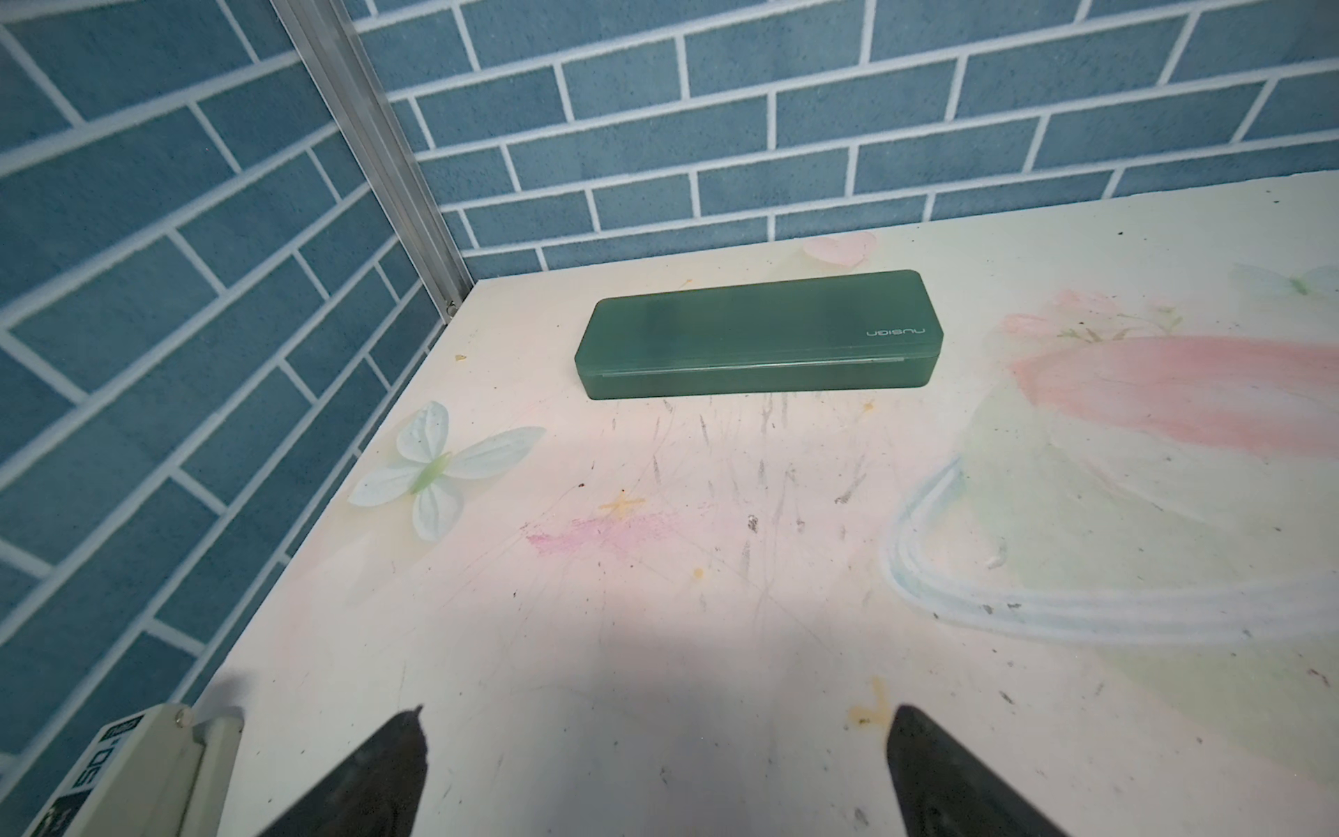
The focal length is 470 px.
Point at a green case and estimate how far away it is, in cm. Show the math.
Position in the image: (757, 333)
Edges: (581, 341), (941, 327)
Size in pixels = √((941 - 581)² + (341 - 327)²) = 360 px
Physical size ≈ 20.1 cm
Depth = focal length × physical size / size in pixels = 470 × 20.1 / 360 = 26.2 cm
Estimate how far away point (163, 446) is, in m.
0.252
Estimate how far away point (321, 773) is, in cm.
18.1
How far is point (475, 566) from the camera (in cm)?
23.2
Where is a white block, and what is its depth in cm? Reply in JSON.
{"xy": [131, 775], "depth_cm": 16.0}
